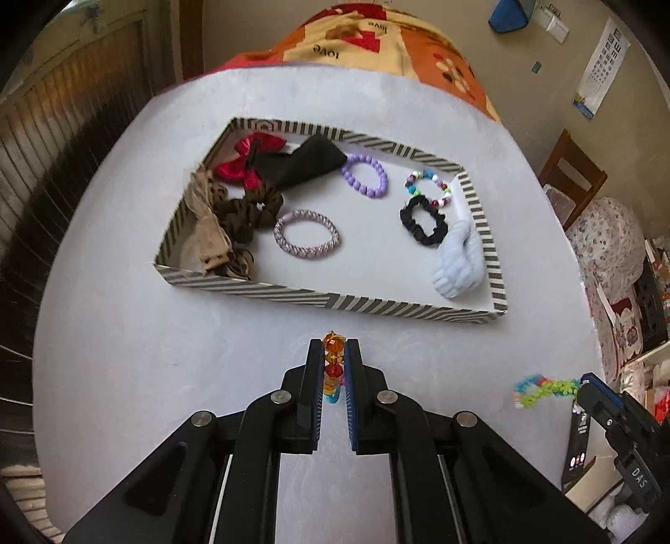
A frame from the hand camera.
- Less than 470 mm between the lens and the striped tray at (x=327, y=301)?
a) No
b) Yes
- b
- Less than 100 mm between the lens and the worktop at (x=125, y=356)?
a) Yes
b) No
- b
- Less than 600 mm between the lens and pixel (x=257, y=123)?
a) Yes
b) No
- a
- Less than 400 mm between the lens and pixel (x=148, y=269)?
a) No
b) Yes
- b
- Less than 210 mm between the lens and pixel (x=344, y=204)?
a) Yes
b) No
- b
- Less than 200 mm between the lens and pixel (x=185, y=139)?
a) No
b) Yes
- a
